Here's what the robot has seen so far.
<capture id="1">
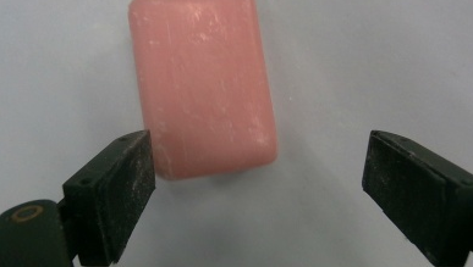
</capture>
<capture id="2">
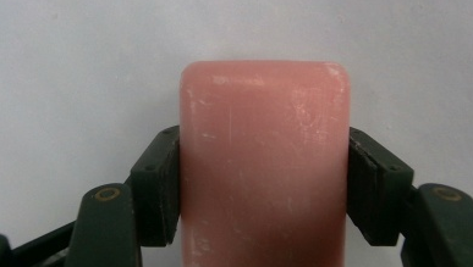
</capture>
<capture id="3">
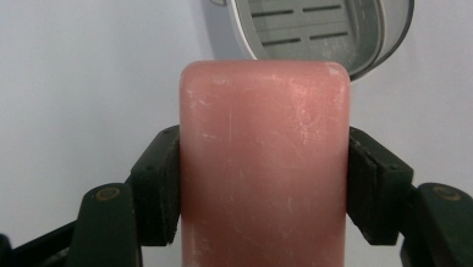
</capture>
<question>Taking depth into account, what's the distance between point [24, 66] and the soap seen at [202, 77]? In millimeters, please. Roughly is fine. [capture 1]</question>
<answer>92 mm</answer>
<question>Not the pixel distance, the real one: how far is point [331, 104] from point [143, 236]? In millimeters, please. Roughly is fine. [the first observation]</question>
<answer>112 mm</answer>
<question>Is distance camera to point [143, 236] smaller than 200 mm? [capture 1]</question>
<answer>yes</answer>
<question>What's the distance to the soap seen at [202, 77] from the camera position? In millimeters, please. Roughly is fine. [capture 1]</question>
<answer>102 mm</answer>
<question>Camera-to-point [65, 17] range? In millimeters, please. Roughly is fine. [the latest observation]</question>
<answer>188 mm</answer>
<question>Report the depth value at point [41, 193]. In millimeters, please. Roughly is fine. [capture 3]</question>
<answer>181 mm</answer>
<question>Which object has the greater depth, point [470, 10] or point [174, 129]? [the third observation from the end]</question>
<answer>point [470, 10]</answer>
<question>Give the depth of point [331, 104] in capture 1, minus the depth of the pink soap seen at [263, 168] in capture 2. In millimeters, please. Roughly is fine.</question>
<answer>58 mm</answer>
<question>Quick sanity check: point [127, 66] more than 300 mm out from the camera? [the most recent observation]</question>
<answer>no</answer>
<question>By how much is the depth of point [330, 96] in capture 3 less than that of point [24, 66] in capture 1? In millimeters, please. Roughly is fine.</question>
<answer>49 mm</answer>
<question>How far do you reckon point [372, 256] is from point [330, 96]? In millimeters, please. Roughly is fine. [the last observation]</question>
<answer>147 mm</answer>
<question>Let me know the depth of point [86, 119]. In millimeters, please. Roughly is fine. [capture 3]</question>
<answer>183 mm</answer>
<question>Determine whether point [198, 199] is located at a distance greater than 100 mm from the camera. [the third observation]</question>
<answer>no</answer>
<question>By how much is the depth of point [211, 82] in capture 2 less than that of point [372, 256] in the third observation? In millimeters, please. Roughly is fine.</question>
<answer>99 mm</answer>
